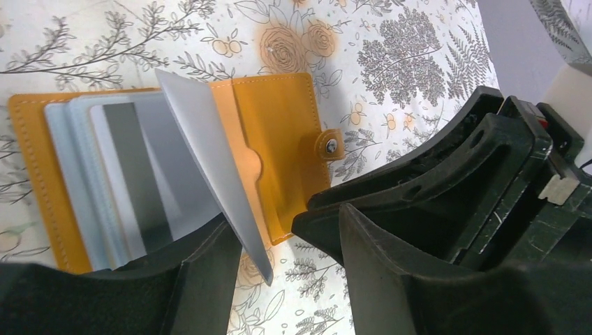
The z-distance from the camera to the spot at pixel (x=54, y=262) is 13 cm.
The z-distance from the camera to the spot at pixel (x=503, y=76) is 45 cm.
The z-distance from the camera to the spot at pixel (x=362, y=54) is 26 cm.
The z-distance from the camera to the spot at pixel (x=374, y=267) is 9 cm.
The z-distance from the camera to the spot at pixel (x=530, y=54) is 43 cm.
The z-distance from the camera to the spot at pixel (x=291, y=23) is 22 cm.
